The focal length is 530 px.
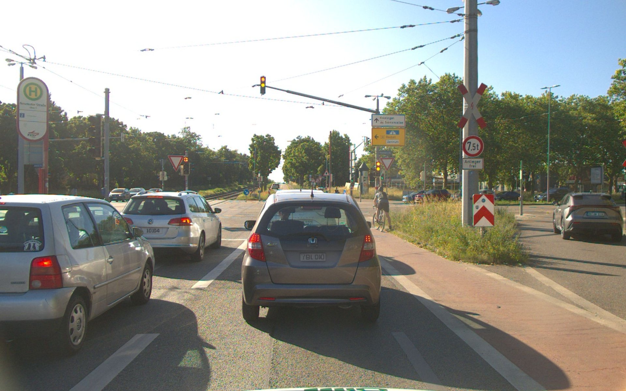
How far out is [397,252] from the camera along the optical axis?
45.8 feet

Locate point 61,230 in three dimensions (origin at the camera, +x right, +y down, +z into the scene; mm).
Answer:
(-2391, 343, 4904)

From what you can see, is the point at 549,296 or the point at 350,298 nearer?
the point at 350,298

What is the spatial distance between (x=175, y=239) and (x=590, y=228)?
1371cm

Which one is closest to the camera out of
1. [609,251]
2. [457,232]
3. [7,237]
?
[7,237]

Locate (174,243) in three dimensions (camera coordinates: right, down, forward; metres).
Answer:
(-2.93, 0.99, 10.77)

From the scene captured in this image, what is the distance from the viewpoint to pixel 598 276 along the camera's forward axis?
401 inches

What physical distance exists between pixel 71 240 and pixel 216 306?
253 centimetres

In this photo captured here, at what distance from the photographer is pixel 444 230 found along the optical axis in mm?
14537

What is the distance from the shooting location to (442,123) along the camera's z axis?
75.9m

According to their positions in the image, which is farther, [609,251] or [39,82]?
[609,251]

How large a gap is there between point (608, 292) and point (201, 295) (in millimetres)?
6479

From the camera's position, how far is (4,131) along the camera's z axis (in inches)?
2412

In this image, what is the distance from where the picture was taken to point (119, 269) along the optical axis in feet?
19.4

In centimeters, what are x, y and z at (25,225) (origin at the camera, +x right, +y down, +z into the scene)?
(-264, 29, 474)

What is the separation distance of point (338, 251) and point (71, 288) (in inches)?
107

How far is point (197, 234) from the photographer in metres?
11.2

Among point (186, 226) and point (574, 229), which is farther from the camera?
point (574, 229)

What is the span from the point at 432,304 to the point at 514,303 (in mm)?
1234

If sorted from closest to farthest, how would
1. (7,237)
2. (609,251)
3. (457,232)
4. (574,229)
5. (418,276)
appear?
(7,237) < (418,276) < (457,232) < (609,251) < (574,229)

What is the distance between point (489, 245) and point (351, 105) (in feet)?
59.0

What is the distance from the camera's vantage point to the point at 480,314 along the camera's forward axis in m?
6.83

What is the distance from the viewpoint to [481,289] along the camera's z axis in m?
8.70
